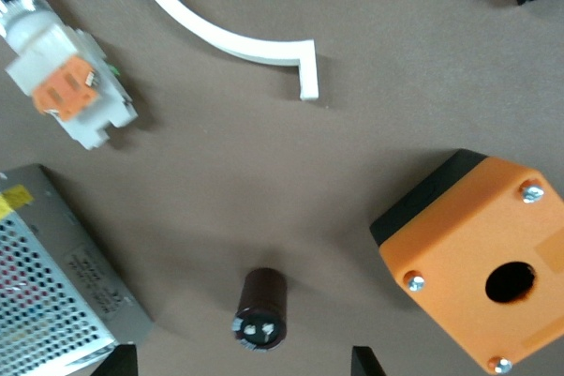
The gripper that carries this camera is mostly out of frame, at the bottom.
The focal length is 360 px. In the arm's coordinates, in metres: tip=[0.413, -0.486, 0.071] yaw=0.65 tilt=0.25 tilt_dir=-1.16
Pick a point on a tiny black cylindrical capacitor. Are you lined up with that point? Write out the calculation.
Tiny black cylindrical capacitor: at (262, 308)
Spot straight below the gripper: (251, 327)
Offset right in the picture: about 0.006 m
Offset up in the picture: about 0.010 m
Picture right, in the arm's axes = (cos(yaw), sin(yaw)) = (cos(0.65), sin(0.65)) = (0.796, 0.605)
Picture up, in the arm's axes = (-sin(yaw), cos(yaw)) = (-0.605, 0.796)
Move = offset right * picture right + offset up * picture up = 0.006 * (0.796, 0.605) + 0.010 * (-0.605, 0.796) = (-0.001, 0.012) m
New position = tip + move = (0.413, -0.486) + (-0.001, 0.012) = (0.412, -0.474) m
Distance to move = sqrt((-0.001)^2 + 0.012^2) = 0.012 m
Lined up (within 0.02 m)? 0.012 < 0.02, so yes
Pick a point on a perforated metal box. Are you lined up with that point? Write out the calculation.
Perforated metal box: at (30, 272)
Spot straight below the gripper: (251, 327)
Offset right in the picture: about -0.124 m
Offset up in the picture: about 0.025 m
Picture right, in the arm's axes = (cos(yaw), sin(yaw)) = (cos(0.65), sin(0.65)) = (0.796, 0.605)
Picture up, in the arm's axes = (-sin(yaw), cos(yaw)) = (-0.605, 0.796)
Move = offset right * picture right + offset up * picture up = -0.124 * (0.796, 0.605) + 0.025 * (-0.605, 0.796) = (-0.114, -0.055) m
New position = tip + move = (0.413, -0.486) + (-0.114, -0.055) = (0.299, -0.541) m
Distance to move = sqrt((-0.114)^2 + (-0.055)^2) = 0.127 m
Lined up (within 0.02 m)? 0.127 >= 0.02, so no
